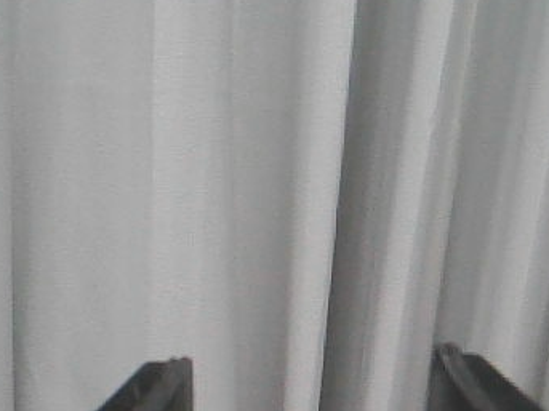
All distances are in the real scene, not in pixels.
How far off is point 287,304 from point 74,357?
7.02 inches

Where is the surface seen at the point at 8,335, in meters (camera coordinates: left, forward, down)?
(0.206, 0.621, 0.101)

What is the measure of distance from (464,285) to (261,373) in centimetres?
19.4

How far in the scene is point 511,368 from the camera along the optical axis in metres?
0.660

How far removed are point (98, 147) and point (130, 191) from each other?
4.2 cm

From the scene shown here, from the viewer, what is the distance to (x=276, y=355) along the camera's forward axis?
2.181ft

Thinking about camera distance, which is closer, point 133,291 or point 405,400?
point 133,291

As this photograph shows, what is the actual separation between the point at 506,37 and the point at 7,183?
0.412 m

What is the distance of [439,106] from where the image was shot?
0.632m

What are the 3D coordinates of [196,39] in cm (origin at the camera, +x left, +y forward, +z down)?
(5.7, 58.4, -12.2)

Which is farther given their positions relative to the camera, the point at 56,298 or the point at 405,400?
the point at 405,400

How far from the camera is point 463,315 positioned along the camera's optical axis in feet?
2.256

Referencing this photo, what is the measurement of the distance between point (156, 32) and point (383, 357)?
32.4 centimetres

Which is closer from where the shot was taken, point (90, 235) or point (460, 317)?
point (90, 235)

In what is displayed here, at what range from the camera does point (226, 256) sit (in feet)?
2.050

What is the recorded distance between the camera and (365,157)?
66.1cm

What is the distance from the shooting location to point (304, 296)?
63.6cm

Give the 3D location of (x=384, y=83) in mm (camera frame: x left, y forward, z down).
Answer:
(-92, 650, -101)

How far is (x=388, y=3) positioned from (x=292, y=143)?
137mm

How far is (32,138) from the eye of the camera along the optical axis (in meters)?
0.615

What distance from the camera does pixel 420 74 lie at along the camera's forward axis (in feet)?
2.074
